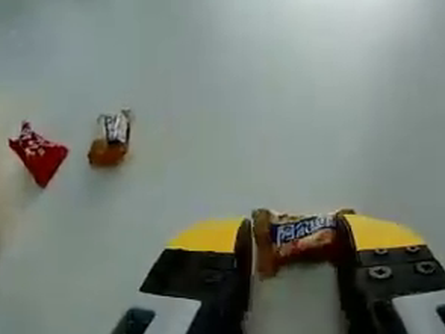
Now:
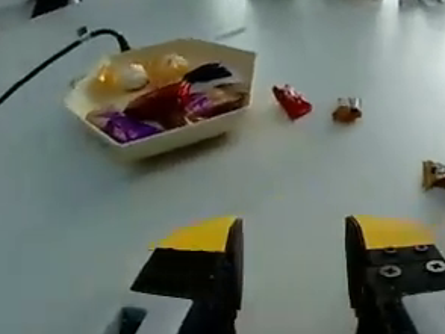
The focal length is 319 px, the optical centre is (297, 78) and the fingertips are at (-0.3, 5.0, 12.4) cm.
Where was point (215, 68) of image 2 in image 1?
out of view
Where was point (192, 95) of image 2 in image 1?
out of view
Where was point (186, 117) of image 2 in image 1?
out of view
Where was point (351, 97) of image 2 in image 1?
[110, 116]
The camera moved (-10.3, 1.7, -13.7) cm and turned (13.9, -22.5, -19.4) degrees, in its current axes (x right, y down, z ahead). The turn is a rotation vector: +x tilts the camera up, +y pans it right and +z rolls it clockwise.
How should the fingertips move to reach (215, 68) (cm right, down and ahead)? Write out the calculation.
Same point in image 1: out of view, so can't triangulate
Depth by eye ≈ 33.8 cm
Right of the camera = (x − centre x) × depth / focal length = (215 − 297) × 33.8 / 319 = -8.7 cm
Down from the camera = (y − centre y) × depth / focal length = (68 − 78) × 33.8 / 319 = -1.1 cm
Offset = (right, down, depth) − fingertips = (-8.7, -1.1, 33.8) − (-0.3, 5.0, 12.4) = (-8.4, -6.1, 21.4) cm
Between the fingers? no
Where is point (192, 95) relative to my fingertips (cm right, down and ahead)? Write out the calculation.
Same point in image 1: out of view, so can't triangulate
Depth by eye ≈ 29.1 cm
Right of the camera ≈ -9.9 cm
Down from the camera ≈ 1.7 cm
Offset = (right, down, depth) − fingertips = (-9.9, 1.7, 29.1) − (-0.3, 5.0, 12.4) = (-9.6, -3.3, 16.7) cm
Between the fingers? no
